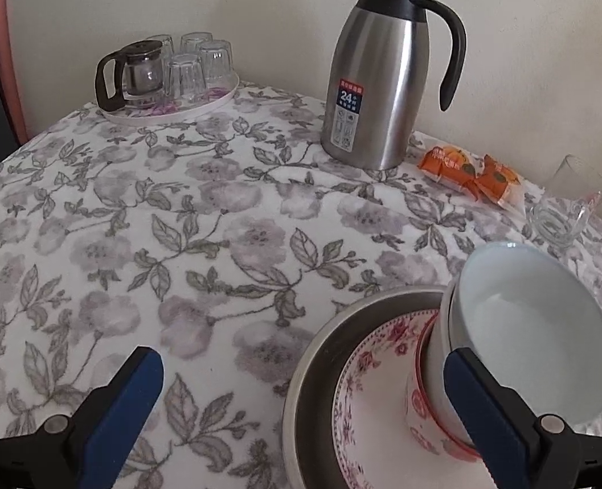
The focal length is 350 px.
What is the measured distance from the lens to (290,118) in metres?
0.55

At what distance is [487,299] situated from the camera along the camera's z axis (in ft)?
0.58

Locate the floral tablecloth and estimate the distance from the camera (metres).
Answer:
(131, 231), 0.353 metres

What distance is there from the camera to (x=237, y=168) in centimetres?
44.4

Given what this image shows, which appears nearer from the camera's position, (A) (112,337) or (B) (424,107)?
(A) (112,337)

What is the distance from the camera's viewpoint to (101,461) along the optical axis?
6.2 cm

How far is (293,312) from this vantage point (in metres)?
0.31

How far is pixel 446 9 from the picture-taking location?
30.6 cm

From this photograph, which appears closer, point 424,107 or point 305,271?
point 305,271

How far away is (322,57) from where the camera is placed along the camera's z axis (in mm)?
576

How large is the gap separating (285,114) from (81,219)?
0.36 m

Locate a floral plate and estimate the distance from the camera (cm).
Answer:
(376, 458), 19.3 cm

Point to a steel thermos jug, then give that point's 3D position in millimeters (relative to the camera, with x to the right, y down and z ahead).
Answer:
[382, 71], at (98, -209, 376)

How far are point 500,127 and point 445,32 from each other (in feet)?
0.63

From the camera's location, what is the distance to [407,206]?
411 mm

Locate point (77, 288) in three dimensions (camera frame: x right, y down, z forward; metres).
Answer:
(-0.224, 0.043, 0.296)

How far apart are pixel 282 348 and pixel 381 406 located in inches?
3.86

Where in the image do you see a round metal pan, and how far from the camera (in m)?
[314,430], 0.187 m

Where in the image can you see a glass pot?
(143, 74)

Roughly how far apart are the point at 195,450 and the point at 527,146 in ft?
2.15

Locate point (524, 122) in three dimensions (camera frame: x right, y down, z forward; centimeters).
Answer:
(38.8, -21.5, 49.0)

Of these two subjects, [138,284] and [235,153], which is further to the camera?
[235,153]

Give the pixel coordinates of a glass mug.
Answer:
(567, 208)
